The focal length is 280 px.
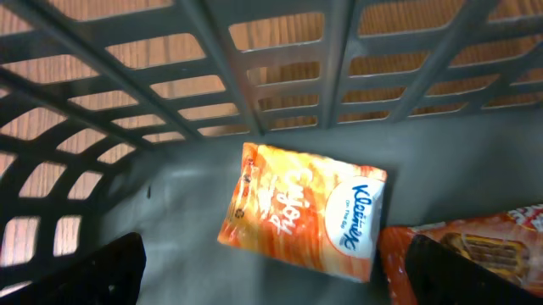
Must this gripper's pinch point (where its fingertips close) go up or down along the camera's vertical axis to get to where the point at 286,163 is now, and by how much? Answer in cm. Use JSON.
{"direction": "up", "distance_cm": 2.9}

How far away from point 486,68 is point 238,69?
0.092m

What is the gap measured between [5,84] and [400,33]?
0.124 m

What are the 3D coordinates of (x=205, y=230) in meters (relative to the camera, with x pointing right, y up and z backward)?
(-0.041, -0.046, -0.164)

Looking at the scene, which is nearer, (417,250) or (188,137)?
(417,250)

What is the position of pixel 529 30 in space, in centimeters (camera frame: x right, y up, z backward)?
(7.6, 3.6, -8.1)

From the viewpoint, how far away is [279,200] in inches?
5.18

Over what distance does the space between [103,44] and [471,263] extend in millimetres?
117

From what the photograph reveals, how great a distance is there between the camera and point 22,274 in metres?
0.124

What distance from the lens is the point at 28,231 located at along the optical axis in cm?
18.3

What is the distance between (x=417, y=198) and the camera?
0.151m

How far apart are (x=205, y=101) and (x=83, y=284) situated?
74 millimetres

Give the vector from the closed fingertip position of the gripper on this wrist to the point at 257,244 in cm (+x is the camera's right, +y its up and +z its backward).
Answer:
(-0.7, -1.0, -3.6)

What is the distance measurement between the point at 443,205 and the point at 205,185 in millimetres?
135

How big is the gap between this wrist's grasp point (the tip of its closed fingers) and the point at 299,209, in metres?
0.038

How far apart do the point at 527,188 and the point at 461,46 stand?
4.26 inches

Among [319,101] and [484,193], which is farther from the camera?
[484,193]

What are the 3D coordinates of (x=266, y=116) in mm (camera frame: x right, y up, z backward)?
(-3, 18, -134)

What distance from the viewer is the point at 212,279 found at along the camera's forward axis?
15.9cm

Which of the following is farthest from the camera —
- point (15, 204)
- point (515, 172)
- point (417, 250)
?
point (515, 172)

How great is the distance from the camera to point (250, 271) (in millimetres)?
158

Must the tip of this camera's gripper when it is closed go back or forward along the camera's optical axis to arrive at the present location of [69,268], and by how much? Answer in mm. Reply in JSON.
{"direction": "back", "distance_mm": 26}

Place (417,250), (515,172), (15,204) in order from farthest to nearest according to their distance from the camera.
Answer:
(515,172) → (15,204) → (417,250)

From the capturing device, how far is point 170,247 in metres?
0.164

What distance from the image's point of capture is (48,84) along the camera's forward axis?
9.6cm

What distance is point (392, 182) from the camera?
15.3 centimetres

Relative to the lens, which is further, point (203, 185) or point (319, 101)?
point (203, 185)
